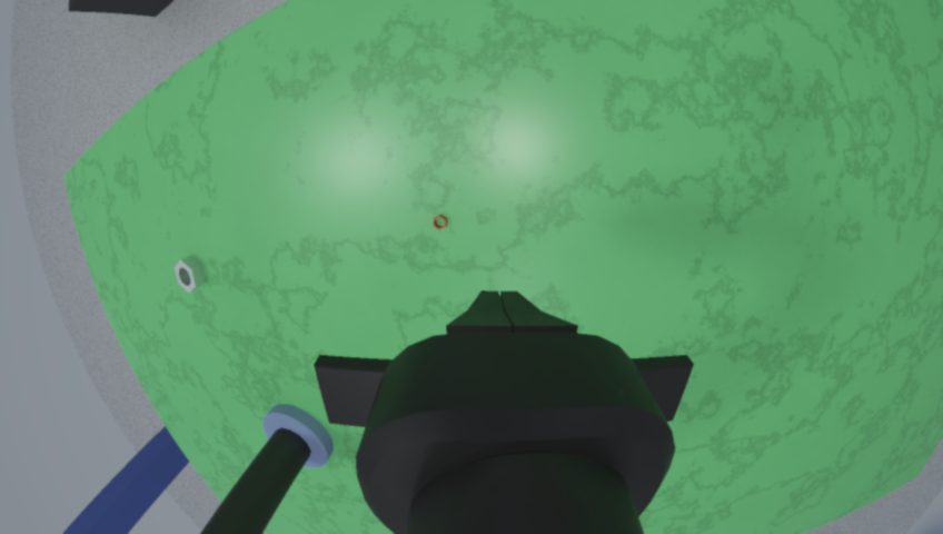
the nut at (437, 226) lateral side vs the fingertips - left
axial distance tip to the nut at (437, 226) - 0.118 m
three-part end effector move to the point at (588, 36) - 0.062 m right, 0.134 m up, 0.104 m forward
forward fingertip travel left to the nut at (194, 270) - 0.150 m
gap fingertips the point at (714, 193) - 0.184 m
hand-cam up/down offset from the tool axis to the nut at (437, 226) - 0.001 m up
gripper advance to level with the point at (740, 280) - 0.083 m
